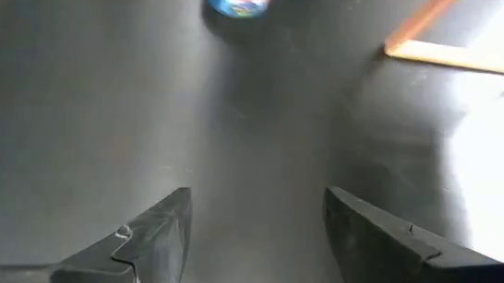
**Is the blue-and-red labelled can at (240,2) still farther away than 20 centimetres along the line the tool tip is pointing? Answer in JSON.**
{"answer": true}

